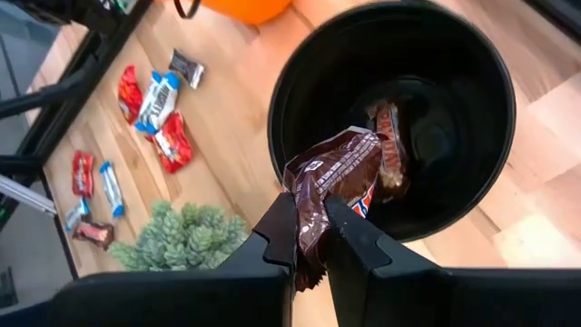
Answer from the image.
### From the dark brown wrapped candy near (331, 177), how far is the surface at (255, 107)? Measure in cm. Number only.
27.1

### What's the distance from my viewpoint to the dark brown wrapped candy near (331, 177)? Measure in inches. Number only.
4.2

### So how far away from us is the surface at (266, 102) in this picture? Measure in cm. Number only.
35.4

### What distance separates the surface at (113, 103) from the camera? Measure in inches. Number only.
19.8

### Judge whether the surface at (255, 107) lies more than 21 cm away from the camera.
yes

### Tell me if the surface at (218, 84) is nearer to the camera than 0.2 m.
no

